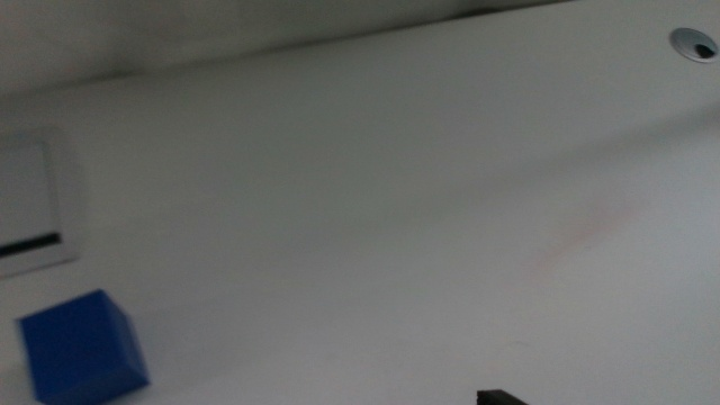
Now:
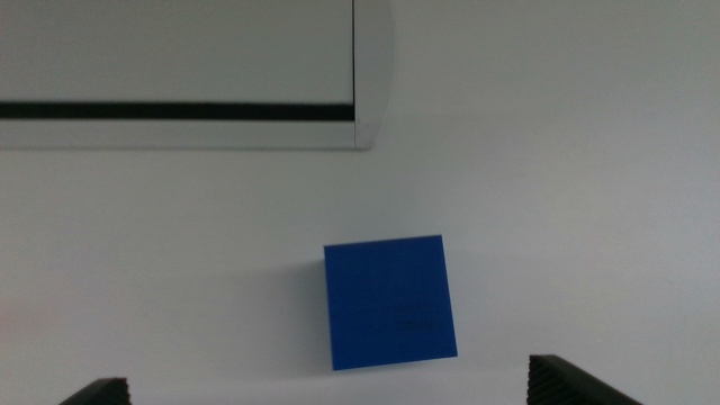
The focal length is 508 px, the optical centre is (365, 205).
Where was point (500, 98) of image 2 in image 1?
[235, 149]
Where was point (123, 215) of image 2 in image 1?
out of view
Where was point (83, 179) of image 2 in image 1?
out of view
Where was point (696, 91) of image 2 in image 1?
[354, 114]
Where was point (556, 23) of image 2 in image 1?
[262, 99]
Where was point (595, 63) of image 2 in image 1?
[290, 115]
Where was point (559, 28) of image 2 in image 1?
[265, 101]
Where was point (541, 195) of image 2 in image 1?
[271, 199]
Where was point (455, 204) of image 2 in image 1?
[216, 219]
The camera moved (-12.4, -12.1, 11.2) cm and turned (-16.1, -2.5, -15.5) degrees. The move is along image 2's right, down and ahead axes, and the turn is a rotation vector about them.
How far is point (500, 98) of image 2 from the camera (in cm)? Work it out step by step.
In image 1: (235, 149)
Lens distortion: small
Corrected for the turn = (235, 149) rotated by (16.1, 2.5, 15.5) degrees = (290, -35)
Disparity in x = 290 − 500 = -210 px
Pixels from centre = 290 − 365 = -75 px
Depth = (focal length × move right − pixels from centre × move ahead) ÷ disparity = (508 × (-12.4) − (-75) × 11.2) ÷ (-210) = (-6299.2 − (-840)) ÷ (-210) = -5459.2 ÷ (-210) = 26.0 cm
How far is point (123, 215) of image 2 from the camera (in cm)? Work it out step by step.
In image 1: out of view, so can't triangulate
Depth ≈ 25.7 cm
